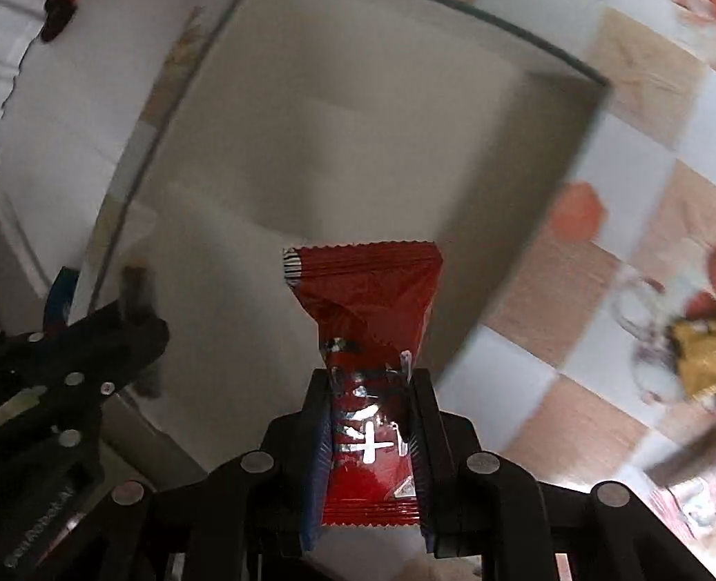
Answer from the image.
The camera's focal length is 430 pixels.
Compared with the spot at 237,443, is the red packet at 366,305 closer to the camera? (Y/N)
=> Y.
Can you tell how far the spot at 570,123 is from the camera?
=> 17.8cm.
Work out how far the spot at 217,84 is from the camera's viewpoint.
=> 23.7cm.
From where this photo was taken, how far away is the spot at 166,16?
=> 97.7cm.
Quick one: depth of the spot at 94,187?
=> 109.8cm.
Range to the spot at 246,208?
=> 23.8cm.
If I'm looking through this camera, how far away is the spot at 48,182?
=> 119.3cm.
